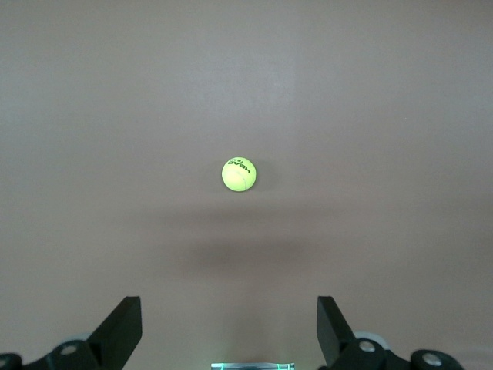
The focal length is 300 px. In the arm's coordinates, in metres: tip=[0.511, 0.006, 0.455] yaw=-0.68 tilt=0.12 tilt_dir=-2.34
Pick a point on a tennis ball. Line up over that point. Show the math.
Tennis ball: at (239, 169)
Where the gripper would land: (245, 177)
Error right in the image ~ -0.012 m
Error up in the image ~ 0.015 m
Image right, in the arm's axes = (cos(yaw), sin(yaw)) = (cos(-0.68), sin(-0.68)) = (0.778, -0.629)
Image up, in the arm's axes = (-sin(yaw), cos(yaw)) = (0.629, 0.778)
Move = error right * image right + error up * image up = -0.012 * (0.778, -0.629) + 0.015 * (0.629, 0.778) = (0.000, 0.019) m
Target = tip + move = (0.511, 0.006) + (0.000, 0.019) = (0.511, 0.025) m
Distance to move = sqrt(0.000**2 + 0.019**2) = 0.019 m
Lined up to begin with (within 0.02 m)? 0.019 < 0.02, so yes
